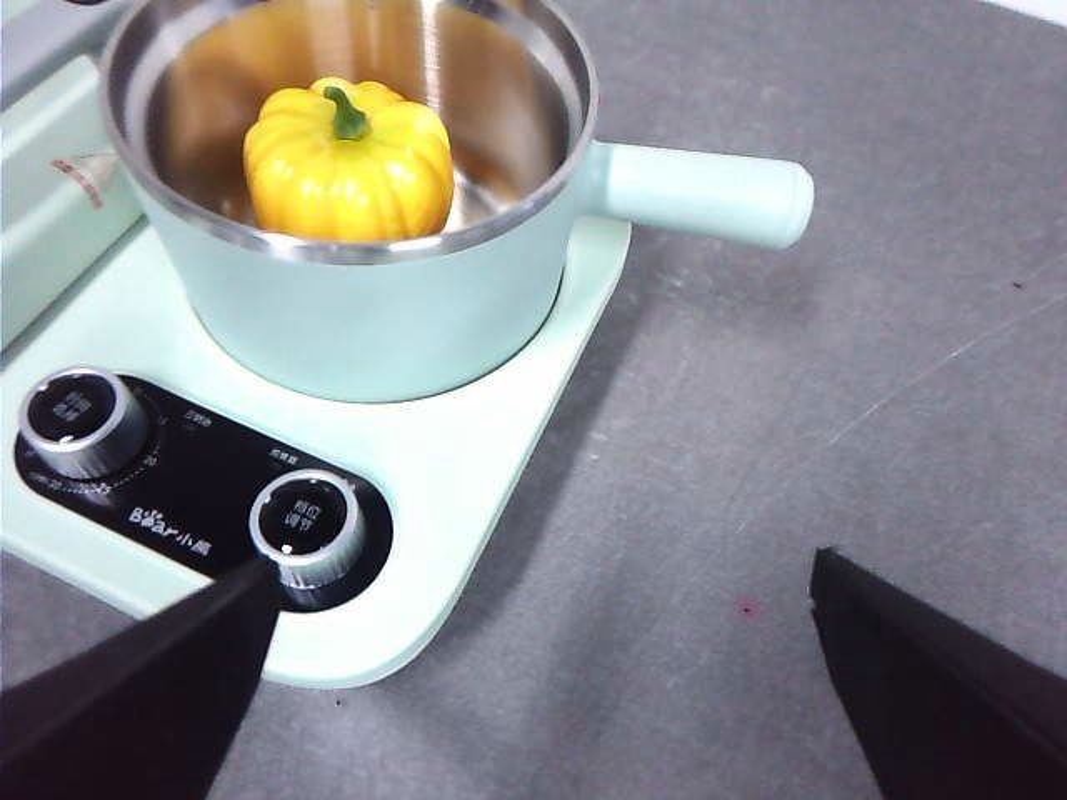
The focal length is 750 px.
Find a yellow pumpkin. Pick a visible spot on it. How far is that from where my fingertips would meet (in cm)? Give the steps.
Where the fingertips would meet: pixel (552, 577), depth: about 12.3 cm
Yellow pumpkin: pixel (347, 162), depth: about 27.2 cm
Forward = object depth - fingertip depth = 27.2 - 12.3 = 14.9 cm
Right of the fingertips: about -7.3 cm
Down from the fingertips: about -11.5 cm
Total distance = sqrt(forward^2 + right^2 + down^2) = sqrt(14.9^2 + (-7.3)^2 + (-11.5)^2) = 20.2 cm
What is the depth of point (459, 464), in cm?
27.4
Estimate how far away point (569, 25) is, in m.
0.260
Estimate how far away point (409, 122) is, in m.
0.288
